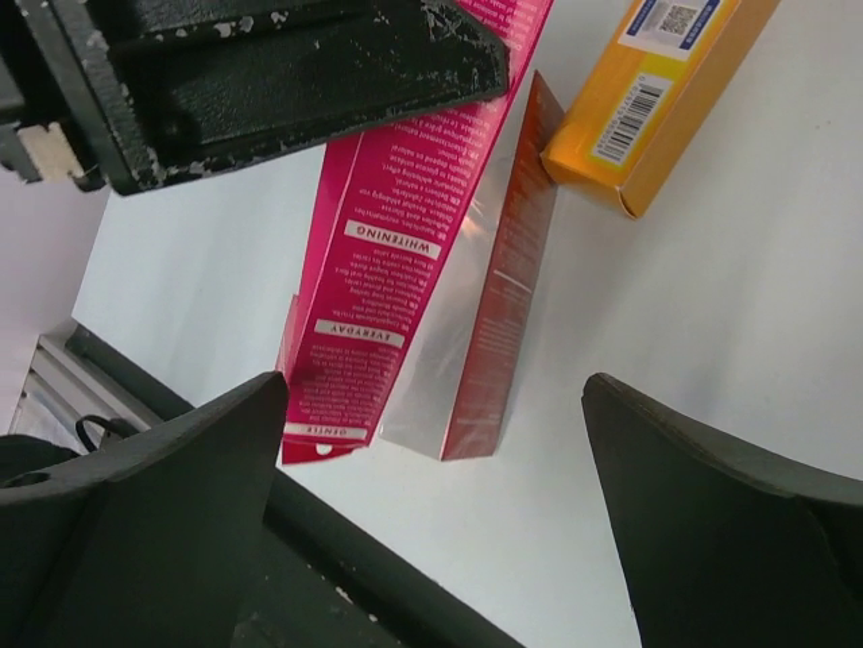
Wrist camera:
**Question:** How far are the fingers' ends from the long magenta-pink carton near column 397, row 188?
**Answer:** 55mm

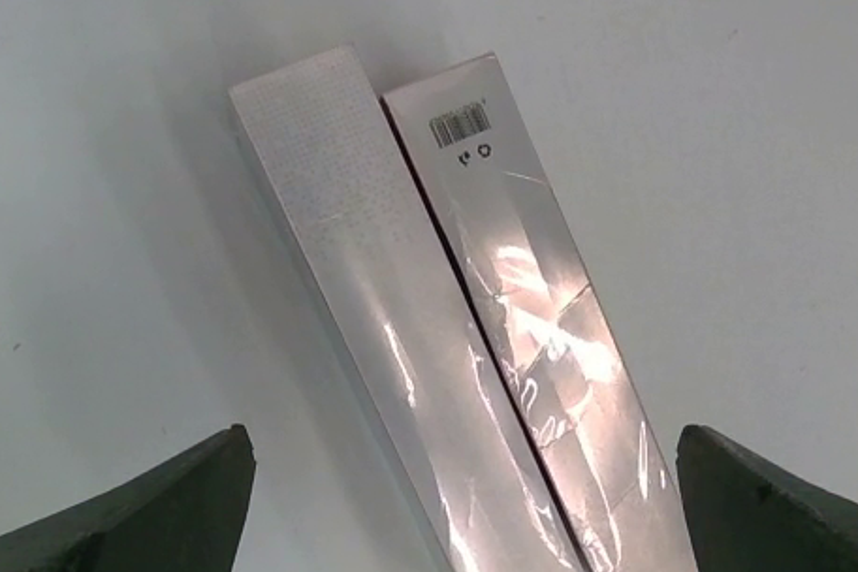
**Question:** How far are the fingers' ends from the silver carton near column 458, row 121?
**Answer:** 126mm

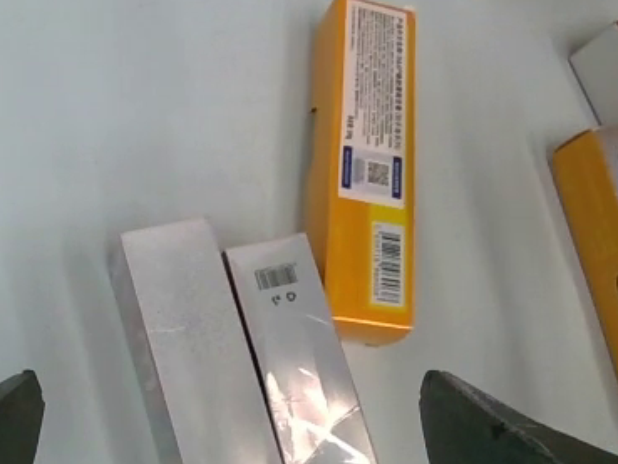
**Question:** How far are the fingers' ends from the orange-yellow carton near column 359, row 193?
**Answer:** 206mm

